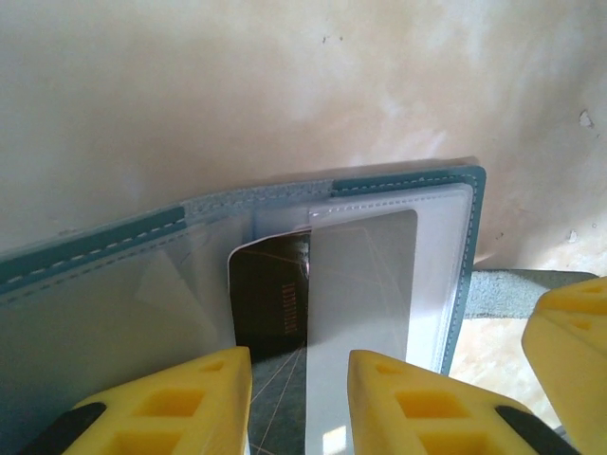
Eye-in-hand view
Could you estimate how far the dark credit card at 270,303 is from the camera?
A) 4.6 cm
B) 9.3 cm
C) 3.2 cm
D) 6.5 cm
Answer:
B
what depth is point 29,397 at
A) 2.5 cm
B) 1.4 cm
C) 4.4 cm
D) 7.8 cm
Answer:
D
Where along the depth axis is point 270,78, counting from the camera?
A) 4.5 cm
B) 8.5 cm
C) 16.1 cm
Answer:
B
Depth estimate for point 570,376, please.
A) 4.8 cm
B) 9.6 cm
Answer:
B
